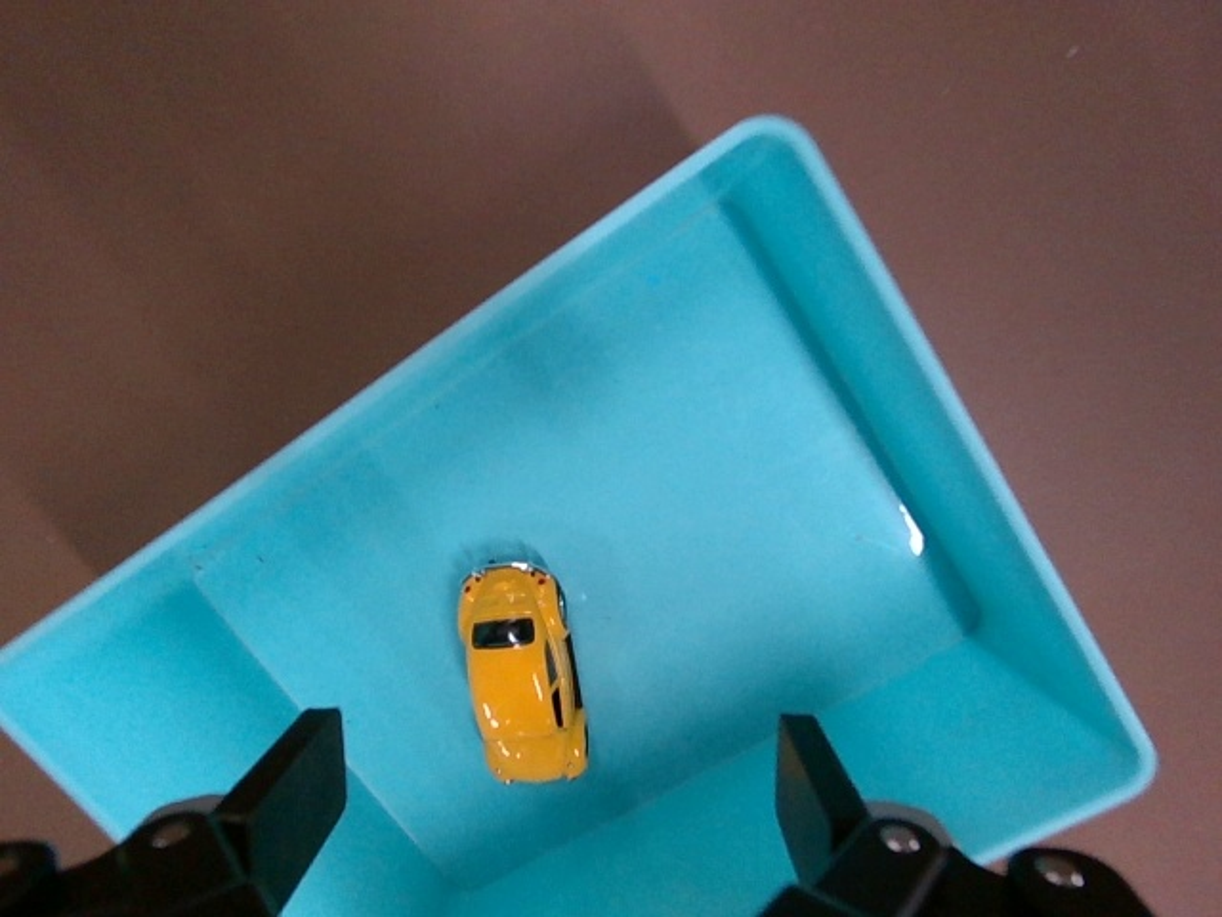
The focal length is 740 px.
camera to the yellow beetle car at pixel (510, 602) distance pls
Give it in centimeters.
Approximately 31.2 cm.

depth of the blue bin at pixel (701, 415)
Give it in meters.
Around 0.310 m.

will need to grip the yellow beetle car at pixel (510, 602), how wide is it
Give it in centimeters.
The yellow beetle car at pixel (510, 602): about 4.5 cm.

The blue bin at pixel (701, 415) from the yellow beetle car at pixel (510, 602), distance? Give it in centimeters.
Somewhere around 11.3 cm.

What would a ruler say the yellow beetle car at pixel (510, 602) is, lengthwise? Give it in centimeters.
I make the yellow beetle car at pixel (510, 602) about 9.9 cm.

